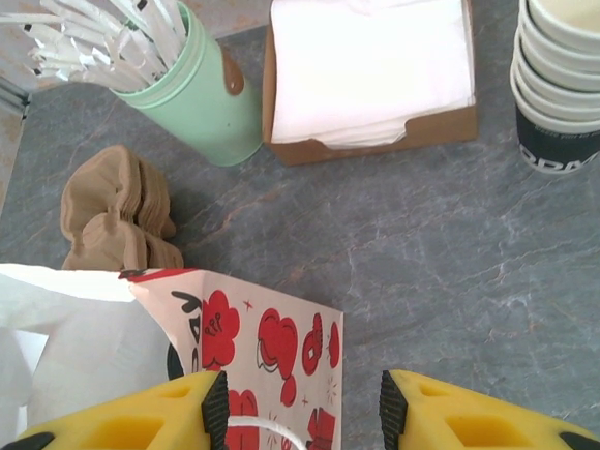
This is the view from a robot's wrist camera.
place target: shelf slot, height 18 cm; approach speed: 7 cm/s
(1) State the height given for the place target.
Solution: The place target's height is 18 cm.
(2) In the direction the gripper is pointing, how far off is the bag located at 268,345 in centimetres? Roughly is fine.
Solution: 13 centimeters
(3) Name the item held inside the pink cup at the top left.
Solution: The cup is green; it holds white paper-wrapped sticks.
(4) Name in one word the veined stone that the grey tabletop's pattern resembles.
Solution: Marble
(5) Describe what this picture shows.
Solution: A gripper with yellow and black fingers is over a dark grey surface holding a bag with red drawings, a box of white napkins, stacked paper cups, brown cardboard carriers and a green cup of wrapped sticks.
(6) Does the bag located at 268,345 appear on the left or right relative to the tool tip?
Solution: left
